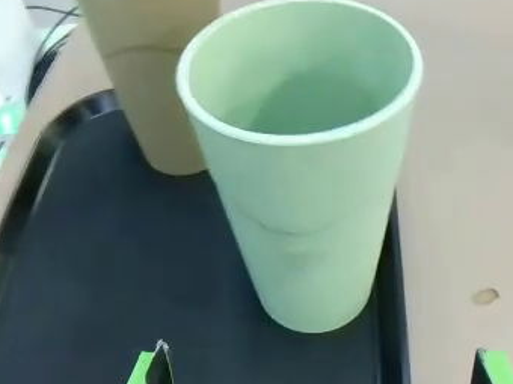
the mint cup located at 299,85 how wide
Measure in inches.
Close to 3.0 in.
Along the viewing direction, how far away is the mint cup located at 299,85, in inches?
Maybe 9.6 in.
